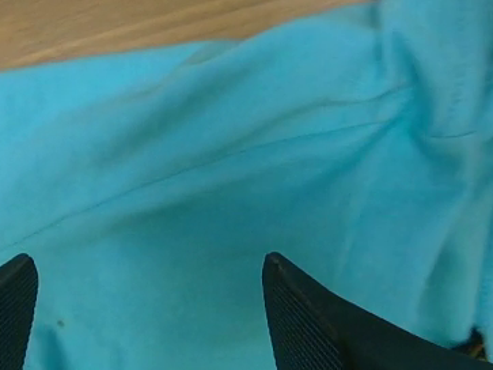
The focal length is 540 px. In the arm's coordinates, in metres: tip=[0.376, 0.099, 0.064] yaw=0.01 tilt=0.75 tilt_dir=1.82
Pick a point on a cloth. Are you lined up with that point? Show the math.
Cloth: pixel (398, 142)
Spot straight below the gripper: (179, 231)
Error right in the picture ~ 0.074 m
Error up in the picture ~ 0.033 m
Picture right, in the arm's axes = (cos(yaw), sin(yaw)) = (cos(0.01), sin(0.01)) = (1.000, 0.010)
Picture up, in the arm's axes = (-sin(yaw), cos(yaw)) = (-0.010, 1.000)
Move = error right * picture right + error up * picture up = 0.074 * (1.000, 0.010) + 0.033 * (-0.010, 1.000) = (0.074, 0.034) m
Goal = tip + move = (0.376, 0.099) + (0.074, 0.034) = (0.450, 0.133) m
Length of the move = sqrt(0.074**2 + 0.034**2) = 0.081 m
Lined up (within 0.02 m)? 0.081 >= 0.02, so no
